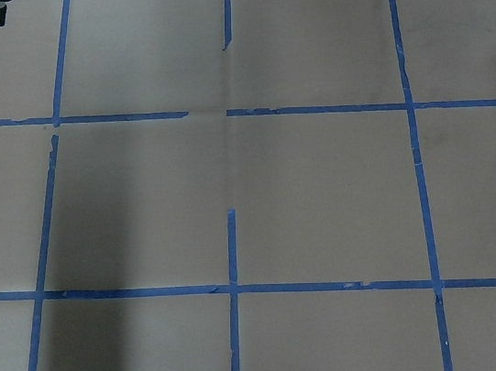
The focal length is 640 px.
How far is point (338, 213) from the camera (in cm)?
81.9
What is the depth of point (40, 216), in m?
0.836
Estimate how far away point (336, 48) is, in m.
0.914
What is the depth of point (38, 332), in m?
0.775
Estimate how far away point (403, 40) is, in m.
0.912
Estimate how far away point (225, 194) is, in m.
0.836
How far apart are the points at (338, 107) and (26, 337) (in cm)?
49.8
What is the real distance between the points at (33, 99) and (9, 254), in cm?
22.0
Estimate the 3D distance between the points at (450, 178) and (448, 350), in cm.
21.4
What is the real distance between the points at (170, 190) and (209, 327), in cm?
18.0
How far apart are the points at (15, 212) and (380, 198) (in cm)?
47.6
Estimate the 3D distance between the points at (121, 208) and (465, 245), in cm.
43.6
